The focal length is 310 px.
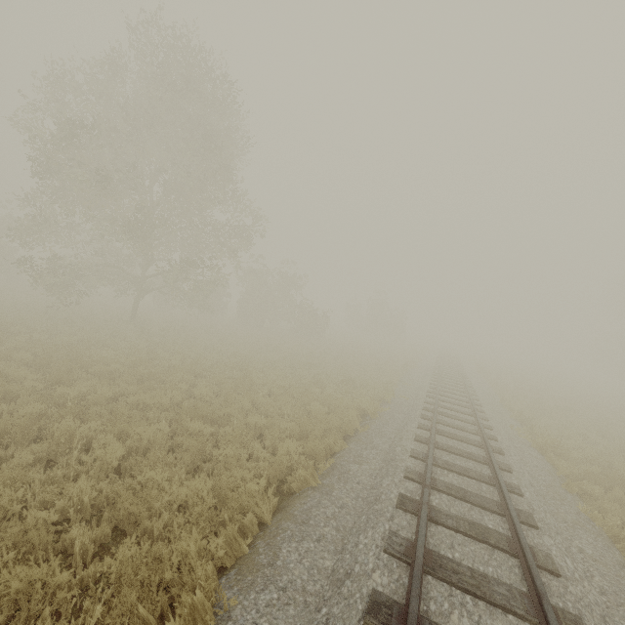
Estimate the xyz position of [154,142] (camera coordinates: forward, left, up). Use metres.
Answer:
(19.73, 9.96, 10.76)

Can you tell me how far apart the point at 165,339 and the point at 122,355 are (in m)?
5.64

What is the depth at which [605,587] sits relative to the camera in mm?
4953

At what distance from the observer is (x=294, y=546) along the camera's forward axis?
15.1ft

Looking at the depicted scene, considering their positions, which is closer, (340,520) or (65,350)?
(340,520)

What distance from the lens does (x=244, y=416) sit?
9.52 meters

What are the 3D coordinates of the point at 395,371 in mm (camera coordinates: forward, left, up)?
(19969, -5335, -3775)

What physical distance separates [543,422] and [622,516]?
317 inches

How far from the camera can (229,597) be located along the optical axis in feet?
12.2

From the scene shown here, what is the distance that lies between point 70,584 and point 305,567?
9.52 ft

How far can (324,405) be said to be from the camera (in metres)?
12.0

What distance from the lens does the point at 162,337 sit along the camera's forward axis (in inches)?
721

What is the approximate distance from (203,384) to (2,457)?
5.28m

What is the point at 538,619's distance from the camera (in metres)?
3.89

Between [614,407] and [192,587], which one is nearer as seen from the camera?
[192,587]

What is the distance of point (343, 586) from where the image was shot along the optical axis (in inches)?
156

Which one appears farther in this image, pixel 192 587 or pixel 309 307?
pixel 309 307

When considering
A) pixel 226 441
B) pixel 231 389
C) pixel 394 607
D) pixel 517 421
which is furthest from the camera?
pixel 517 421

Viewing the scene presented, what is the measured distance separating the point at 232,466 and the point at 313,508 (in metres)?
1.97

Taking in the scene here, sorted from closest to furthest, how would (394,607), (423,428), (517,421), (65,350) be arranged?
(394,607) < (423,428) < (65,350) < (517,421)

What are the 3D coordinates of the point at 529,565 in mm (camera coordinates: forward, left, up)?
(4562, -3172, -3700)

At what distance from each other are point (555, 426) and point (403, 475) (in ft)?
43.4
